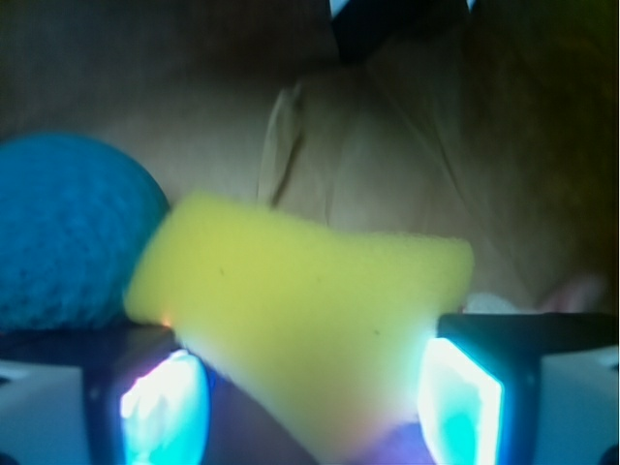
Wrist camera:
Estimate how far from the lens the point at (125, 126) is. Answer in cm. Just the number.

7

Distance of the point at (294, 127) from the lens, in cm? Just the number.

8

Distance between the point at (506, 244) and the point at (170, 153) please
Answer in cm. Just the number.

9

The point at (121, 84) is how far from the camera, in cm? Just the number.

7

the depth at the point at (506, 244), in cm? Just the number.

9

Where along the depth axis is the point at (183, 131), counting from the camera, in cm? Just the number.

8

Estimate depth: the point at (170, 153). Answer in cm. Just the number.

8

